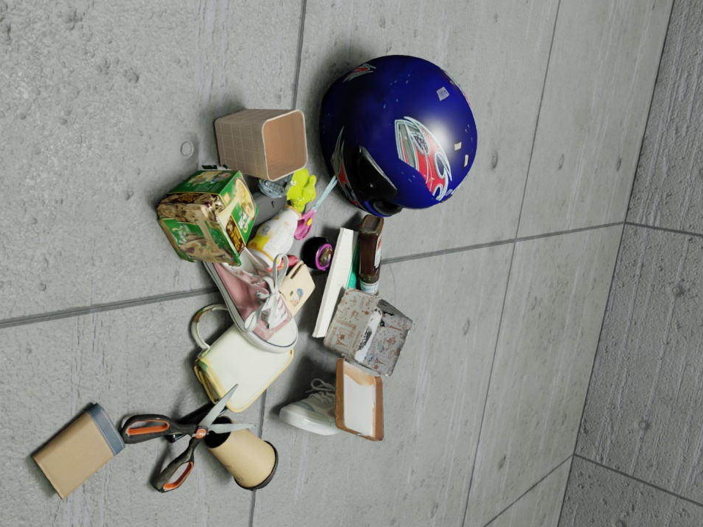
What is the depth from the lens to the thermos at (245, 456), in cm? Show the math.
Edges: (212, 432), (259, 489)
True size across the view ≈ 12.8 cm
Size in the image = √((259 - 212)² + (489 - 432)²) = 74 px
Focal length ≈ 670 px
Distance = focal length × true size / size in the image = 670 × 12.8 / 74 = 115.9 cm
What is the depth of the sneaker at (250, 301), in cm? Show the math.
Edges: (228, 263), (275, 353)
True size across the view ≈ 16.0 cm
Size in the image = √((275 - 228)² + (353 - 263)²) = 102 px
Distance = focal length × true size / size in the image = 670 × 16.0 / 102 = 105.1 cm
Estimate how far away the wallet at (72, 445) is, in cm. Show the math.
Edges: (45, 478), (112, 422)
True size across the view ≈ 12.3 cm
Size in the image = √((112 - 45)² + (478 - 422)²) = 87 px
Distance = focal length × true size / size in the image = 670 × 12.3 / 87 = 94.7 cm
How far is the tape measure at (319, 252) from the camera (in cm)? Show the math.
Edges: (320, 236), (320, 271)
True size across the view ≈ 6.4 cm
Size in the image = 271 - 236 = 35 px
Distance = focal length × true size / size in the image = 670 × 6.4 / 35 = 122.5 cm
